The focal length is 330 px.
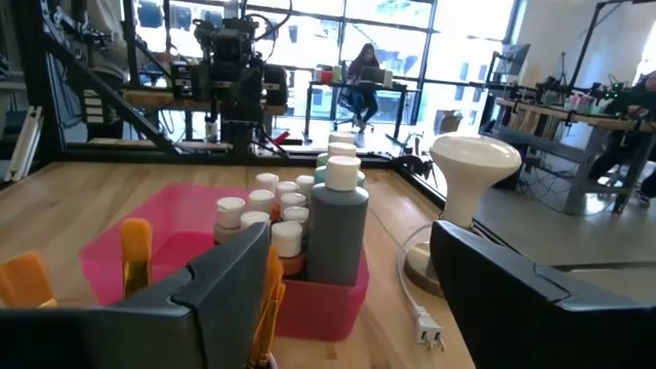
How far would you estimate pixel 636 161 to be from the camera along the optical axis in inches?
112.18

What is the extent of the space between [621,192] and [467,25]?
8.709 feet

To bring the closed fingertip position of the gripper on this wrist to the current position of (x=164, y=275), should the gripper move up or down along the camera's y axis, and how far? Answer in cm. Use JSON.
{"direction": "down", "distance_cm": 5.7}

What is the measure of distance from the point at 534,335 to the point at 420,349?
27.7 centimetres

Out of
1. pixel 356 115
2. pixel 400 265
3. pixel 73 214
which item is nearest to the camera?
pixel 400 265

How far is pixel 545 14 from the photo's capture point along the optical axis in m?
3.71

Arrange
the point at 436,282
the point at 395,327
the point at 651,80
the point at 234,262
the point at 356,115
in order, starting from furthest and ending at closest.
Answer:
the point at 356,115
the point at 651,80
the point at 436,282
the point at 395,327
the point at 234,262

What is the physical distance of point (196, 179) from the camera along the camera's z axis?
25.17 inches

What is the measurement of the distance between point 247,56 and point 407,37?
445.2 cm

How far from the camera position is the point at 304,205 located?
0.36 m

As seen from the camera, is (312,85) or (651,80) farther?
(312,85)

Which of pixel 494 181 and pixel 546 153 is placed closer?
pixel 494 181

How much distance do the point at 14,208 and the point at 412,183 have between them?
2.233 feet

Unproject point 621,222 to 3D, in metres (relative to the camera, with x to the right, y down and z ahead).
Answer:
(2.551, 0.349, 2.844)

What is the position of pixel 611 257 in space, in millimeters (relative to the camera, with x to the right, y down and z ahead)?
(1951, 514, 2254)

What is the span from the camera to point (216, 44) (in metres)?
0.53

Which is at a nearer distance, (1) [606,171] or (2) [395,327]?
(2) [395,327]

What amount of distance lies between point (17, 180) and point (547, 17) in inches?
185.80

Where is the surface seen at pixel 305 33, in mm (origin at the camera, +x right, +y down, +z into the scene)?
(-264, -1971, 4392)

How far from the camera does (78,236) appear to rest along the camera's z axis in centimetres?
42.1

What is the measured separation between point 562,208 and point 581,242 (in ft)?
1.99

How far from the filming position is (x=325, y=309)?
28.5cm

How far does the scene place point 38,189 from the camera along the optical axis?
53.5 centimetres

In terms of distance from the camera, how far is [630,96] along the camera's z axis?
9.151ft

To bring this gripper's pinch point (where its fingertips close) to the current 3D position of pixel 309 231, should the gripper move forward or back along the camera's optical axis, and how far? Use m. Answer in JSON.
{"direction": "forward", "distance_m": 0.180}

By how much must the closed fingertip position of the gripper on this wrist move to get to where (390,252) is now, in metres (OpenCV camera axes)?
(0.078, 0.078, 0.351)

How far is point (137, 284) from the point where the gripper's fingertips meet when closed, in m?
0.09
